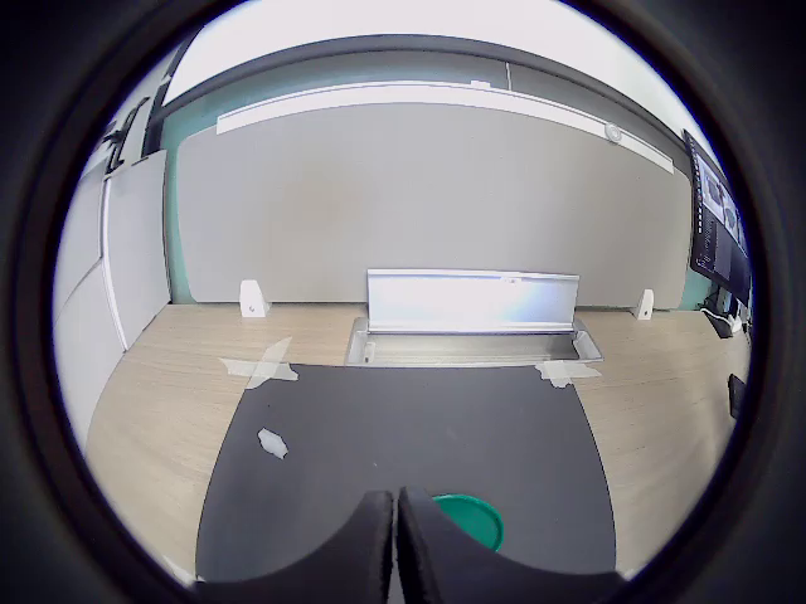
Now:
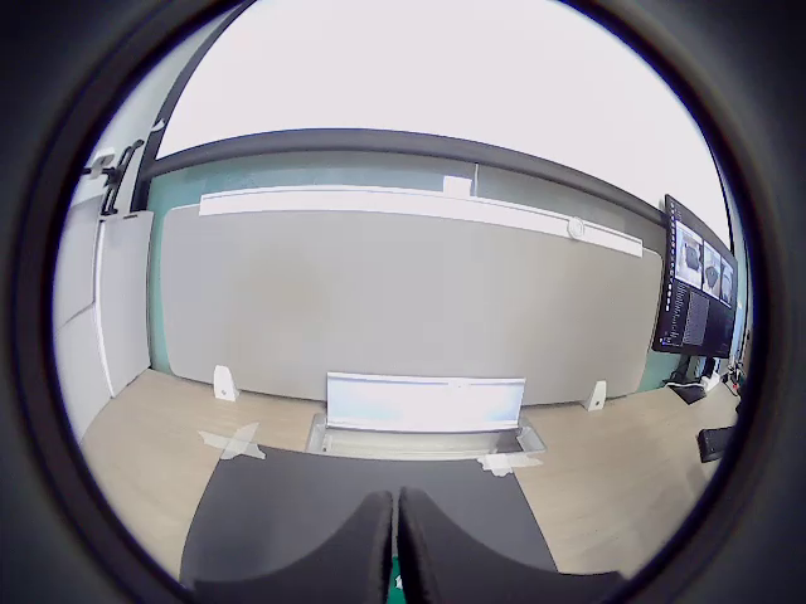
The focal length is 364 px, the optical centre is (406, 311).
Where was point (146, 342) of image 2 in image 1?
[165, 278]
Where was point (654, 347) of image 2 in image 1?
[691, 266]
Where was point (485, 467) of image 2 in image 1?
[543, 376]
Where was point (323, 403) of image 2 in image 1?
[364, 305]
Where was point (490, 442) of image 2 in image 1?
[546, 345]
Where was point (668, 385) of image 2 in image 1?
[703, 310]
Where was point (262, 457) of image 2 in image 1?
[294, 378]
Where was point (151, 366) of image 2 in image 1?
[171, 301]
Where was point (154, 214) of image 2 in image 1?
[167, 151]
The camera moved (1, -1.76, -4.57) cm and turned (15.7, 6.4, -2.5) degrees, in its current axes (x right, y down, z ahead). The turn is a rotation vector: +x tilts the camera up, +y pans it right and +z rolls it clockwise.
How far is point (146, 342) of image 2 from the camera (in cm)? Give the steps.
In image 1: (165, 278)
Lens distortion: too large to triangulate
Depth ~ 53.4 cm
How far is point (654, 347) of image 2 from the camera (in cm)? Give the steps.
In image 1: (691, 266)
Lens distortion: too large to triangulate
Depth ~ 55.7 cm
